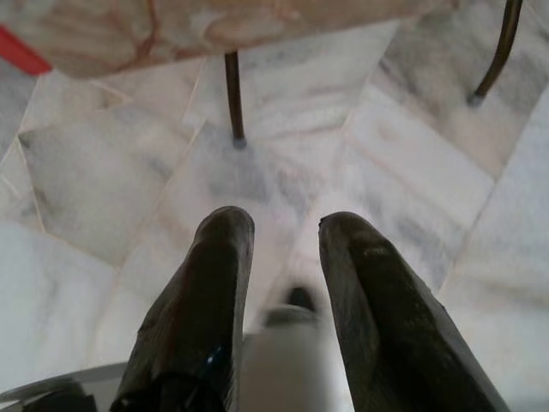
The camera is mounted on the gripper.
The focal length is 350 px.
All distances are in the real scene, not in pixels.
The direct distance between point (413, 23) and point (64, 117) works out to 71 cm.
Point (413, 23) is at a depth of 65 cm.
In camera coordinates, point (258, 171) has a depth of 65 cm.
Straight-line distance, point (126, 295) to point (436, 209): 59 cm.
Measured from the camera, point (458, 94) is 63 cm away.
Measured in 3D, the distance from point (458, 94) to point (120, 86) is 65 cm.
